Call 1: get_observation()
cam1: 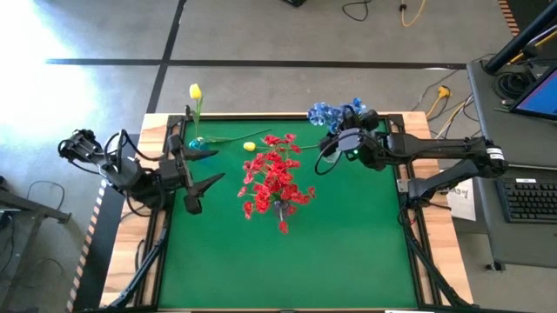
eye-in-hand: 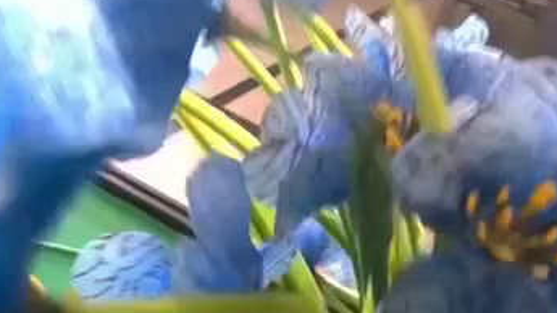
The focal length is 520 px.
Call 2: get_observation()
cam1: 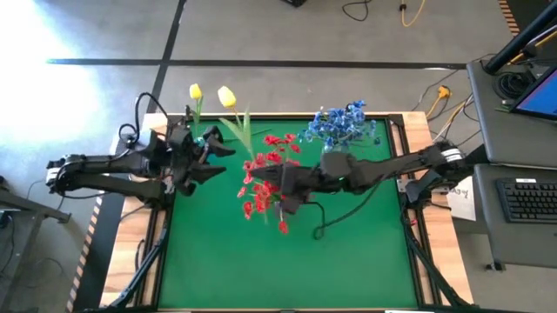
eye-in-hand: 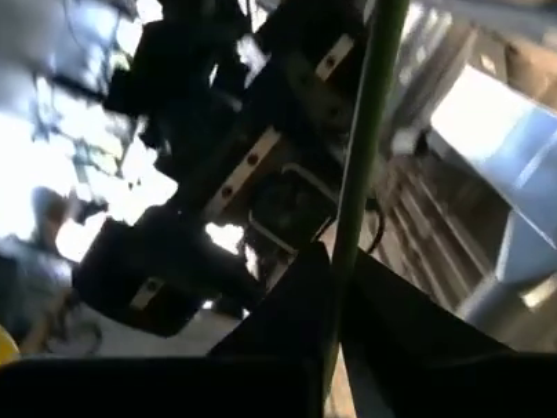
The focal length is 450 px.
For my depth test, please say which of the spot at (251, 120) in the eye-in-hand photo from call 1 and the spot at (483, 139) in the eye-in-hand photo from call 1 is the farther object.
The spot at (251, 120) in the eye-in-hand photo from call 1 is farther.

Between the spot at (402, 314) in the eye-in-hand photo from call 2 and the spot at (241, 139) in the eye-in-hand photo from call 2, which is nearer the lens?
It looks like the spot at (402, 314) in the eye-in-hand photo from call 2 is nearer.

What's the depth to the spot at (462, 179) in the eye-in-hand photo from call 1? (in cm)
About 6.7 cm.

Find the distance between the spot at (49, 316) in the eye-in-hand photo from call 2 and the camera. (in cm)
Its depth is about 345.2 cm.

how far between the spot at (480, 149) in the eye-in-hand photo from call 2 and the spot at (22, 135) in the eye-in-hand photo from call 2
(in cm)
Close to 329.2 cm.

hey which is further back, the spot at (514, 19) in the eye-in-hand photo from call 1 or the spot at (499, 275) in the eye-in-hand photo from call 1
The spot at (514, 19) in the eye-in-hand photo from call 1 is deeper.

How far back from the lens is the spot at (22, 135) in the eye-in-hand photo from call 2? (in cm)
351.8 cm from the camera.

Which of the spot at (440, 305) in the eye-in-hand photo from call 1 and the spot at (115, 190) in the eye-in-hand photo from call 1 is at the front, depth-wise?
The closer one is the spot at (440, 305) in the eye-in-hand photo from call 1.

